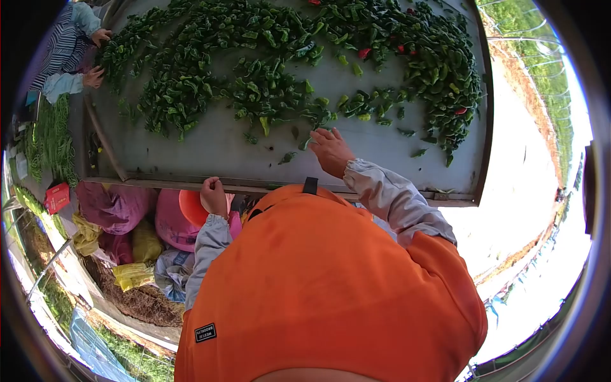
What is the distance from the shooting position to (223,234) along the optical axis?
45.6cm

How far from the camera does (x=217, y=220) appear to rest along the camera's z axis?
0.463 meters

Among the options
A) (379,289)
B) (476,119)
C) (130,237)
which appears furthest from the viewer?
(130,237)

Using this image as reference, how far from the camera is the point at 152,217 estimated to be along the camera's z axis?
126.9 cm

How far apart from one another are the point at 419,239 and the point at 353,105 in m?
0.421

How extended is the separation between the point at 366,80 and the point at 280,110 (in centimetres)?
28.7

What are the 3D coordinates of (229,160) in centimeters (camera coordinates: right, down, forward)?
(-21.7, -9.0, 57.4)

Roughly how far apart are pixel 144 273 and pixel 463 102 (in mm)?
2159

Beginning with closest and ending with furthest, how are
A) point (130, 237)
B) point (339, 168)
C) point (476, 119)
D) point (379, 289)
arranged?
point (379, 289) < point (339, 168) < point (476, 119) < point (130, 237)

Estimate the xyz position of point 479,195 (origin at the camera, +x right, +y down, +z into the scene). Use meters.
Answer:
(0.883, 0.027, 0.656)

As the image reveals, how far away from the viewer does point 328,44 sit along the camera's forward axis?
1.525 ft

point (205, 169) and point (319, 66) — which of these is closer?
point (319, 66)

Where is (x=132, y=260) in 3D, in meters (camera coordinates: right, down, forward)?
(-1.309, 0.550, 1.027)

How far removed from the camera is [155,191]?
1232mm

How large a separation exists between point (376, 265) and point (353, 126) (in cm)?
47.7

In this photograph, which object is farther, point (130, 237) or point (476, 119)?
point (130, 237)

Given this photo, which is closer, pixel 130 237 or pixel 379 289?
pixel 379 289

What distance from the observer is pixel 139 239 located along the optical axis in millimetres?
1173

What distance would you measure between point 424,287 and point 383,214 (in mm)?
241

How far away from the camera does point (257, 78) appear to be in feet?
1.575

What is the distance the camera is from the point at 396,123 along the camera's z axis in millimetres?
557

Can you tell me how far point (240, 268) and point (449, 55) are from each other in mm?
800

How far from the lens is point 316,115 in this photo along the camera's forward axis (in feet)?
1.746
